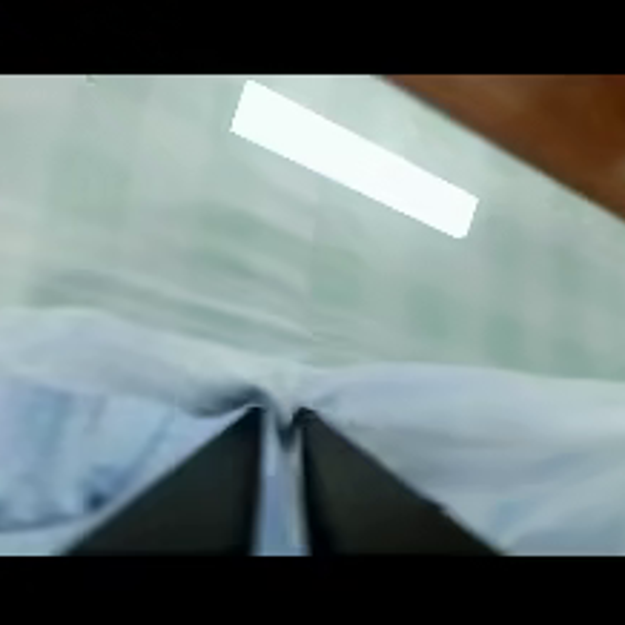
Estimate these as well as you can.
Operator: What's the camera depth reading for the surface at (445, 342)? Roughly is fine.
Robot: 46 cm
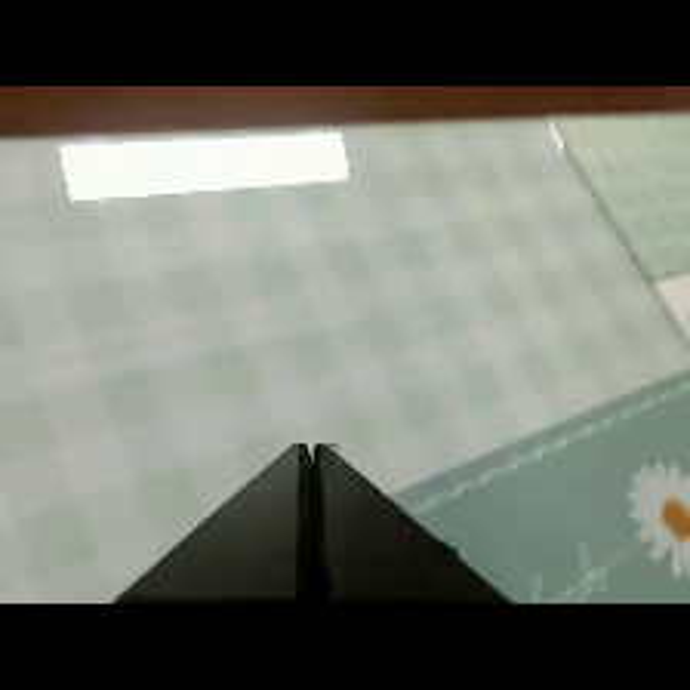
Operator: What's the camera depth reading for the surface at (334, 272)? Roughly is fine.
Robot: 66 cm
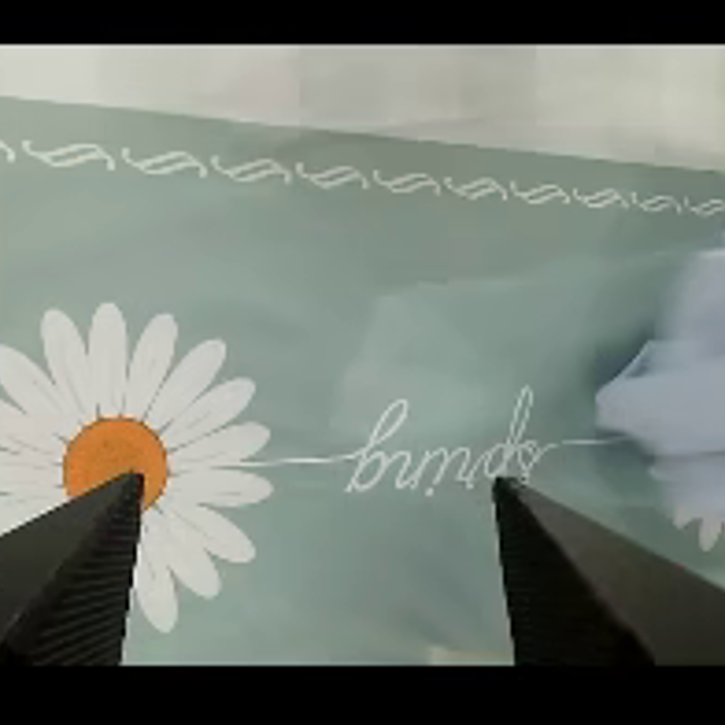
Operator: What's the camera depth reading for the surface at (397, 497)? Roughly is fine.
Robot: 37 cm
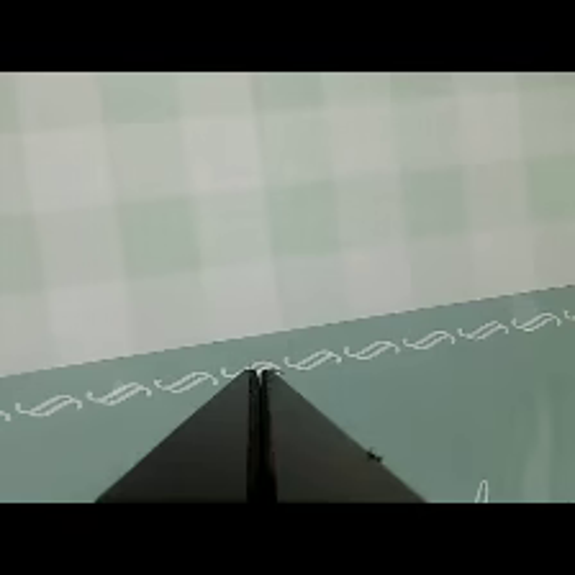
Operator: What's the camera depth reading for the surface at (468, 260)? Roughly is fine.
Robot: 36 cm
